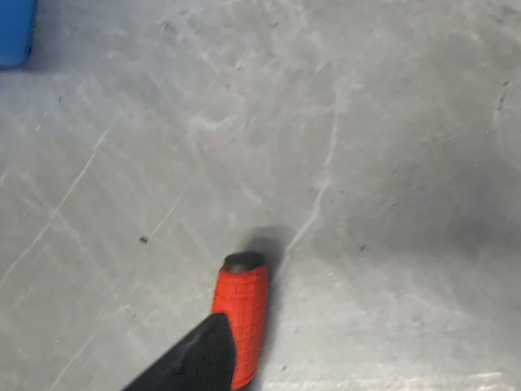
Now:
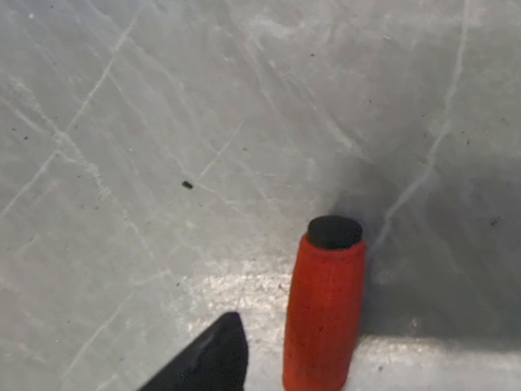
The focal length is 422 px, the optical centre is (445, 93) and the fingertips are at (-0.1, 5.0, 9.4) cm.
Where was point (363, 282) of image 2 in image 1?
[267, 300]
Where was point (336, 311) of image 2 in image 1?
[243, 321]
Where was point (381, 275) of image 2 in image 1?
[283, 294]
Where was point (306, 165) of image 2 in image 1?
[229, 218]
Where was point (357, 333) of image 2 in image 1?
[263, 339]
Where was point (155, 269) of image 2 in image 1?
[117, 306]
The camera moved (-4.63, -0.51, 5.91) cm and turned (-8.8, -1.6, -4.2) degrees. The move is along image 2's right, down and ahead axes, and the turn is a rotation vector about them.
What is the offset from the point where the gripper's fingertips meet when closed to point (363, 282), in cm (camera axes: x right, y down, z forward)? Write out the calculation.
Same point in image 1: (267, 300)
Lens distortion: small
With the camera's turn undone = (267, 300) rotated by (8.8, 1.6, 4.2) degrees = (279, 211)
Disparity in x = 279 - 363 = -84 px
Pixels from centre = 279 - 445 = -166 px
Depth = (focal length * move right - pixels from centre * move ahead) / disparity = (422 * (-4.63) - (-166) * 5.91) / (-84) = (-1953.86 - (-981.06)) / (-84) = -972.8 / (-84) = 11.6 cm
Right of the camera ~ -2.2 cm
Down from the camera ~ 4.8 cm
Offset = (right, down, depth) - fingertips = (-2.2, 4.8, 11.6) - (-0.1, 5.0, 9.4) = (-2.1, -0.2, 2.2) cm
Between the fingers? no
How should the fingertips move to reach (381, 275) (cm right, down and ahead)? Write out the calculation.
Same point in image 1: (283, 294)
Lens distortion: small
With the camera's turn undone = (283, 294) rotated by (8.8, 1.6, 4.2) degrees = (294, 207)
Disparity in x = 294 - 381 = -87 px
Pixels from centre = 294 - 445 = -151 px
Depth = (focal length * move right - pixels from centre * move ahead) / disparity = (422 * (-4.63) - (-151) * 5.91) / (-87) = (-1953.86 - (-892.41)) / (-87) = -1061.45 / (-87) = 12.2 cm
Right of the camera ~ -1.8 cm
Down from the camera ~ 4.9 cm
Offset = (right, down, depth) - fingertips = (-1.8, 4.9, 12.2) - (-0.1, 5.0, 9.4) = (-1.7, -0.1, 2.8) cm
Between the fingers? no
